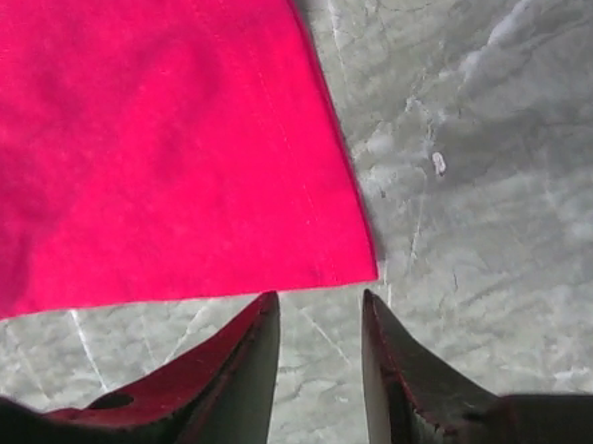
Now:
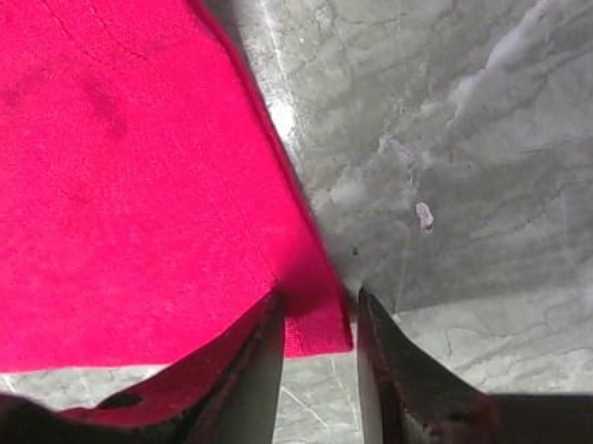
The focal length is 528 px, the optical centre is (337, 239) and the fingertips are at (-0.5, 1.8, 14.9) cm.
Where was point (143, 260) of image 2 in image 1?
[212, 201]
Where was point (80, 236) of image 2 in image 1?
[165, 179]
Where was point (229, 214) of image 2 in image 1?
[286, 161]
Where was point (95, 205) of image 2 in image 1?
[182, 152]
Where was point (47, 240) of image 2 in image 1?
[138, 182]
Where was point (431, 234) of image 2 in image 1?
[444, 179]
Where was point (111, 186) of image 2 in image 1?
[197, 136]
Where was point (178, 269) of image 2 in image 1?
[239, 210]
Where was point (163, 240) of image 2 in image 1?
[231, 183]
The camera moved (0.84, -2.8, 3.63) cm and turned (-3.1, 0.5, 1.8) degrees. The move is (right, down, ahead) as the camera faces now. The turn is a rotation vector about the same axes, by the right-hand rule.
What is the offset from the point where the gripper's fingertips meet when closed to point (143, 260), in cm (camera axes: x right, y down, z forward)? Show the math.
Match in image 1: (212, 201)
Lens distortion: small
Corrected for the turn = (212, 201) rotated by (3.1, -0.5, -1.8) degrees = (205, 176)
Parallax in y = 176 - 260 = -84 px
Pixels from centre = 176 - 239 = -63 px
Depth = (focal length * move down - pixels from centre * move ahead) / parallax = (528 * (-2.8) - (-63) * 3.63) / (-84) = (-1478.4 - (-228.69)) / (-84) = -1249.71 / (-84) = 14.9 cm
Right of the camera = (x - centre x) * depth / focal length = (143 - 337) * 14.9 / 528 = -5.5 cm
Down from the camera = (y - centre y) * depth / focal length = (260 - 239) * 14.9 / 528 = 0.6 cm
Offset = (right, down, depth) - fingertips = (-5.5, 0.6, 14.9) - (-0.5, 1.8, 14.9) = (-5.0, -1.2, 0.0) cm
Would the fingertips close on that exact spot? maybe
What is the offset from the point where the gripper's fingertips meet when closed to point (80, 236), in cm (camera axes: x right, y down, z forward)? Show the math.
Match in image 1: (165, 179)
Lens distortion: small
Corrected for the turn = (165, 179) rotated by (3.1, -0.5, -1.8) degrees = (156, 155)
Parallax in y = 155 - 236 = -81 px
Pixels from centre = 155 - 239 = -84 px
Depth = (focal length * move down - pixels from centre * move ahead) / parallax = (528 * (-2.8) - (-84) * 3.63) / (-81) = (-1478.4 - (-304.92)) / (-81) = -1173.48 / (-81) = 14.5 cm
Right of the camera = (x - centre x) * depth / focal length = (80 - 337) * 14.5 / 528 = -7.1 cm
Down from the camera = (y - centre y) * depth / focal length = (236 - 239) * 14.5 / 528 = -0.1 cm
Offset = (right, down, depth) - fingertips = (-7.1, -0.1, 14.5) - (-0.5, 1.8, 14.9) = (-6.6, -1.9, -0.4) cm
Would the fingertips close on that exact spot? no
